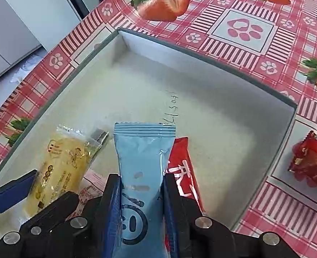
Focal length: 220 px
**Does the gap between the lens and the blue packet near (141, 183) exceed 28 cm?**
no

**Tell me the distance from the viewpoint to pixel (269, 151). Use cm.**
roughly 17 cm

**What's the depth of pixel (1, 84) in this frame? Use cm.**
roughly 117 cm

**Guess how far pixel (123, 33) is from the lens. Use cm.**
roughly 23 cm

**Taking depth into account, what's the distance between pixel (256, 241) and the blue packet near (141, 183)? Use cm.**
roughly 6 cm

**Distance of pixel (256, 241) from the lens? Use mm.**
roughly 73 mm

